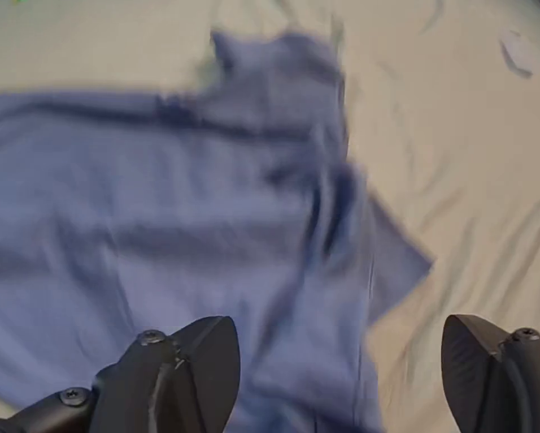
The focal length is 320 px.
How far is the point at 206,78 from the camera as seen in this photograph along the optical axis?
1.093 feet

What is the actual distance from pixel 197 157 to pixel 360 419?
22.9 cm

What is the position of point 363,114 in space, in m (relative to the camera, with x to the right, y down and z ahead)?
(0.092, -0.103, 0.302)

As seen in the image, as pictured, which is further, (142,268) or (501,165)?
(501,165)

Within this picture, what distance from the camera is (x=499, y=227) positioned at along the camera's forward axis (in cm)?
23.3

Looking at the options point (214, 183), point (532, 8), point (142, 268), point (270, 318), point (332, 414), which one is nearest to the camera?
point (332, 414)

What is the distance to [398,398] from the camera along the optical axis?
0.178 metres

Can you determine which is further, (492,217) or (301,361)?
(492,217)

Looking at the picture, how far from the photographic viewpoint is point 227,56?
1.036 ft

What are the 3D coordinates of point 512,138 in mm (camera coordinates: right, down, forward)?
(274, -85, 285)

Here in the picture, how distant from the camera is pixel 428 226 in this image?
0.238 metres

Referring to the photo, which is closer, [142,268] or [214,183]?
[142,268]

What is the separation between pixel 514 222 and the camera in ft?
0.768

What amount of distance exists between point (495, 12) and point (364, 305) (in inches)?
27.90

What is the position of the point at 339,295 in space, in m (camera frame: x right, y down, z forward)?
(0.043, 0.051, 0.200)

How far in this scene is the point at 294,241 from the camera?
0.737 feet

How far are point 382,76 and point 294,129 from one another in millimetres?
155

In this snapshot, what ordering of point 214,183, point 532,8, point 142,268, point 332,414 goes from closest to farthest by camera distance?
point 332,414
point 142,268
point 214,183
point 532,8

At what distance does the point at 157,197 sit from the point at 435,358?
0.241 m

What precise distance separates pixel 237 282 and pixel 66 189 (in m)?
0.182

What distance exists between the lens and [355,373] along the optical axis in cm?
17.4

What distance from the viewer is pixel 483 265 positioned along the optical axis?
21.7cm

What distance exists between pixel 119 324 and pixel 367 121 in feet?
0.914
